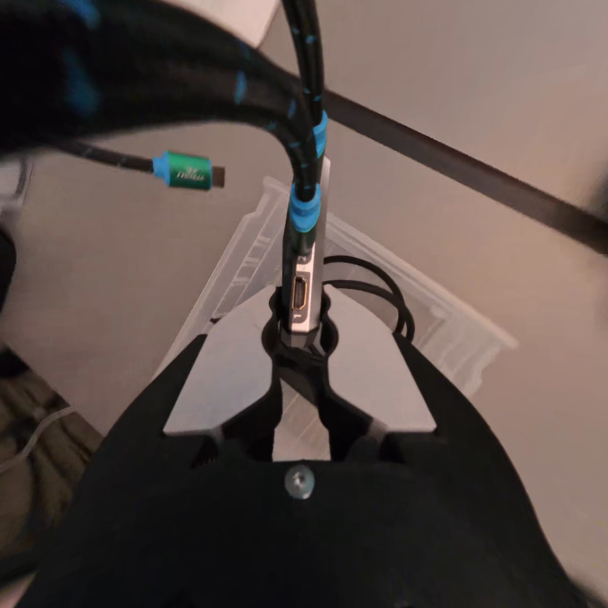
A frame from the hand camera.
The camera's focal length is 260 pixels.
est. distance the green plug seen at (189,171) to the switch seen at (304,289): 14cm
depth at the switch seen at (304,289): 11cm
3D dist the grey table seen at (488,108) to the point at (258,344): 31cm
